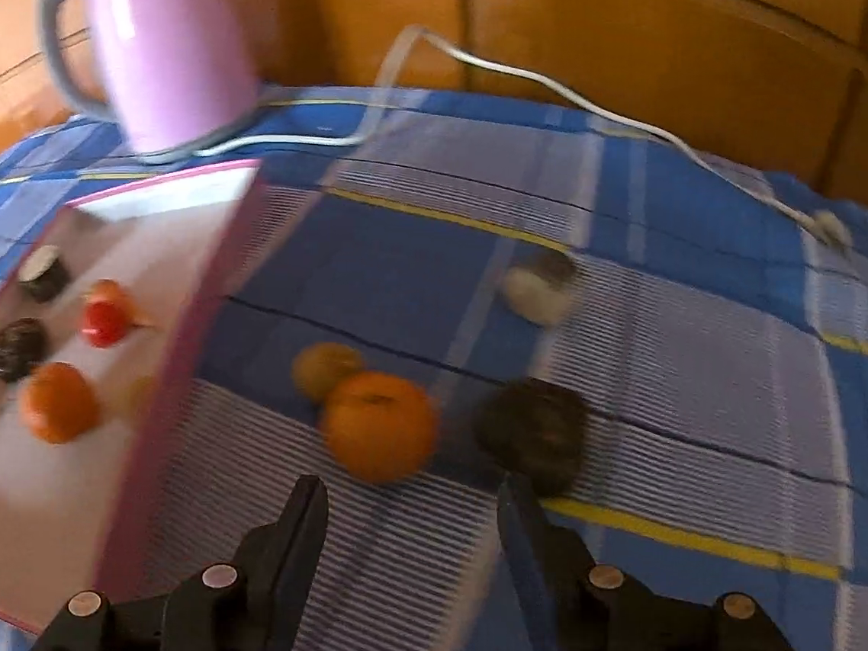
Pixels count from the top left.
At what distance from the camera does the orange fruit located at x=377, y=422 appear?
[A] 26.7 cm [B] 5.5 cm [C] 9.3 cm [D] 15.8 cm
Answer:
D
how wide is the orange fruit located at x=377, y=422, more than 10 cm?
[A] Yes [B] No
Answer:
B
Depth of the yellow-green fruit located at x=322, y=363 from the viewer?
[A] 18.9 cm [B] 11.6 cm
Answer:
A
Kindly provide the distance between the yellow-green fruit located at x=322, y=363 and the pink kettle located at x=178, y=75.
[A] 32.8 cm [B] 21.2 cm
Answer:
A
